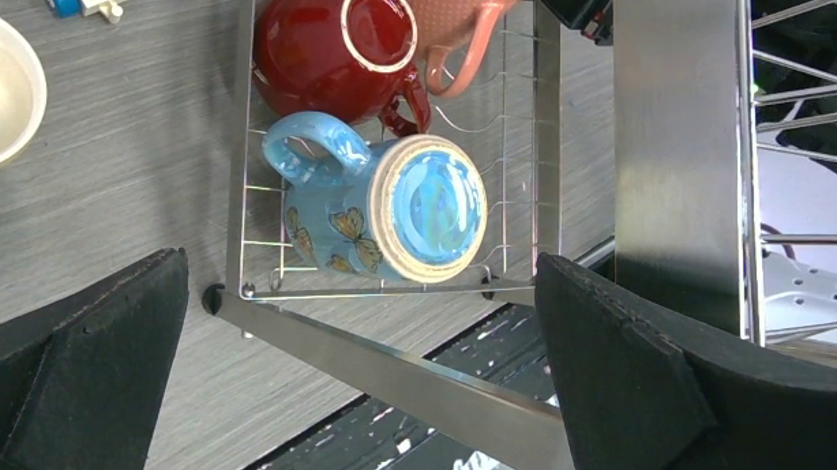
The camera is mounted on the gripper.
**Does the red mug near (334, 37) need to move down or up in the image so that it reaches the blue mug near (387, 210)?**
down

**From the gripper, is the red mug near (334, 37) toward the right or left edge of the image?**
left

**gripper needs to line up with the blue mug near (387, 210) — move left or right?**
right

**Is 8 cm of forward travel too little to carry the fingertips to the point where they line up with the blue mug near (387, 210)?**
yes

